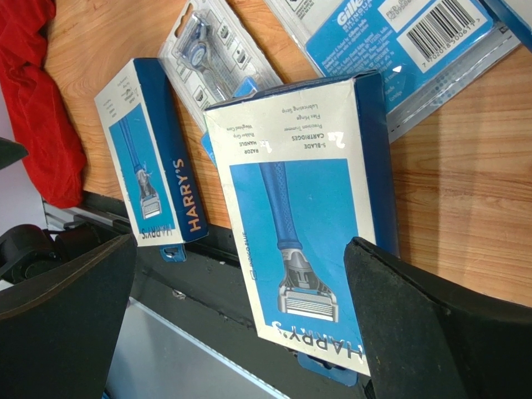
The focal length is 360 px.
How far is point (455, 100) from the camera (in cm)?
19.4
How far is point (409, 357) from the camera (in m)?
0.090
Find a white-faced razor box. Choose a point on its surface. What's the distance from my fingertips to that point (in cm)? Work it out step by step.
Where the fingertips would meet: at (238, 239), depth ≈ 14.9 cm
White-faced razor box: at (300, 134), depth ≈ 20.7 cm
Ahead = object depth - fingertip depth = 20.7 - 14.9 = 5.8 cm
Right of the fingertips ≈ 3.5 cm
Down from the fingertips ≈ -5.4 cm
Total distance = √(ahead² + right² + down²) = √(5.8² + 3.5² + (-5.4)²) = 8.7 cm
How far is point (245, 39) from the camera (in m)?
0.284
